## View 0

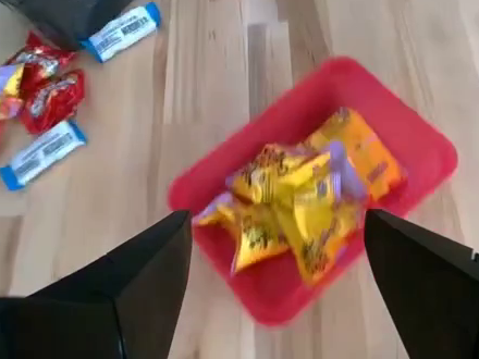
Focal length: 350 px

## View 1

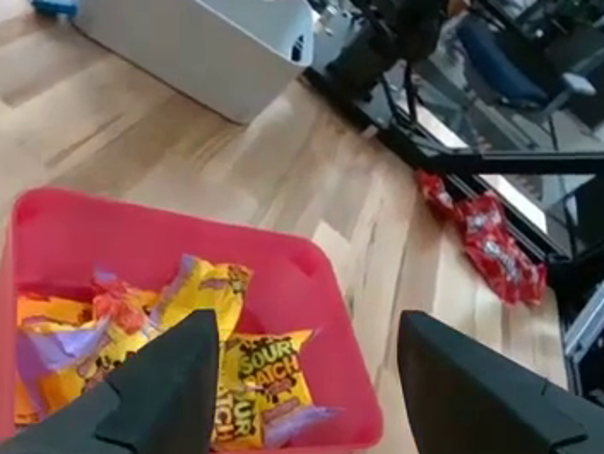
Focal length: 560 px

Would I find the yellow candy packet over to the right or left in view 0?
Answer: right
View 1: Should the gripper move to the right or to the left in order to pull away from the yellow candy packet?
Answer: right
